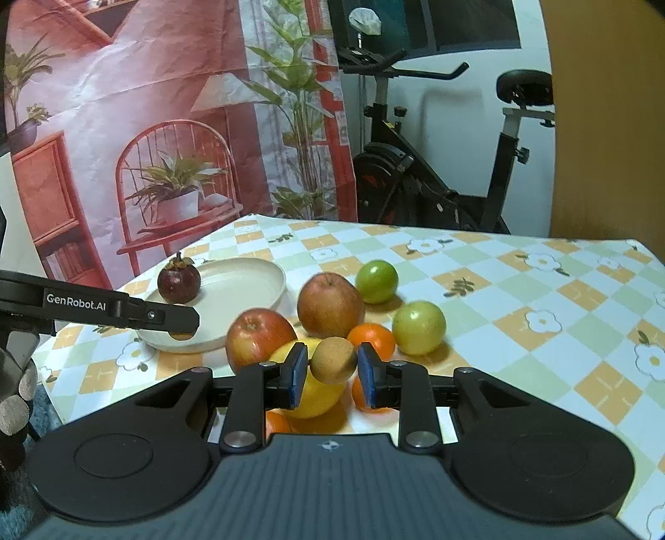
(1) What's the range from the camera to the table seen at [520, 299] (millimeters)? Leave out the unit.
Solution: 298
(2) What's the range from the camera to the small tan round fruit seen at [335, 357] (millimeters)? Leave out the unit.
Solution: 129
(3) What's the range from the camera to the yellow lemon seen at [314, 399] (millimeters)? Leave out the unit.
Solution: 193
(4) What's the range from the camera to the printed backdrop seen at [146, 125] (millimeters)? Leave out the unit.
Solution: 756
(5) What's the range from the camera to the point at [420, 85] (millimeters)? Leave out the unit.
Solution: 1226
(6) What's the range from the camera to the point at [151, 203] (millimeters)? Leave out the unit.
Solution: 854
